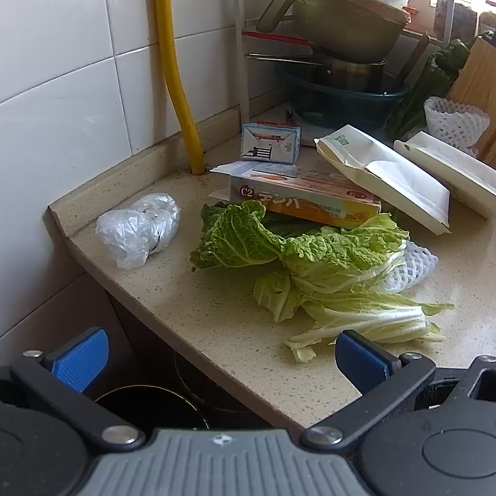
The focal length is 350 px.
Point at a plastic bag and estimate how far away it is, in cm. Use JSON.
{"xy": [137, 231], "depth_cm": 30.3}
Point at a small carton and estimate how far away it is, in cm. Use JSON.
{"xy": [287, 188], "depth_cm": 31.3}
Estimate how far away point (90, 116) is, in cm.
34.5
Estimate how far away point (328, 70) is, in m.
0.479
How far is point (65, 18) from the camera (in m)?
0.264
